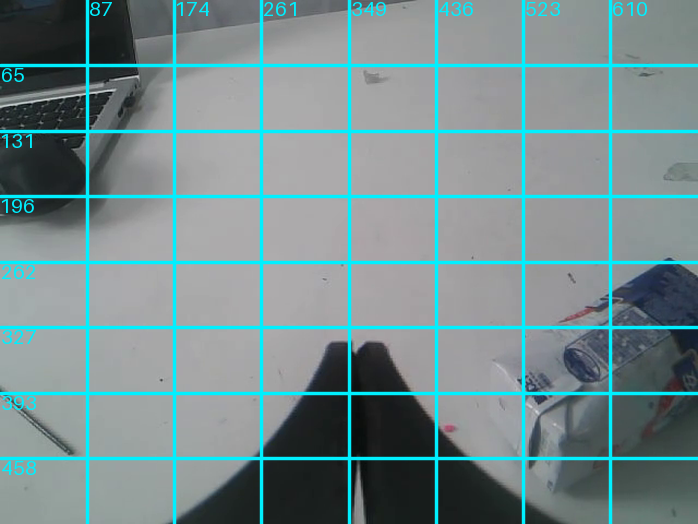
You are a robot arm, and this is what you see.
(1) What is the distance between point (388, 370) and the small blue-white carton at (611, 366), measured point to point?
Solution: 128 mm
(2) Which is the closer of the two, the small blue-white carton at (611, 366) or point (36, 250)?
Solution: the small blue-white carton at (611, 366)
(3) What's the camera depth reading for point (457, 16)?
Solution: 623 mm
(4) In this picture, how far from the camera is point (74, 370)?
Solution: 299 mm
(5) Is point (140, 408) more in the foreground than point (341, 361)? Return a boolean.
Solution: false
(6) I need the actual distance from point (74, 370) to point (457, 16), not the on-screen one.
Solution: 537 mm
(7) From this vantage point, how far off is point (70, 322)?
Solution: 329 mm
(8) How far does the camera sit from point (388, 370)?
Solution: 101 mm
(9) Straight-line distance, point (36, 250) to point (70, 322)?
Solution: 92 mm
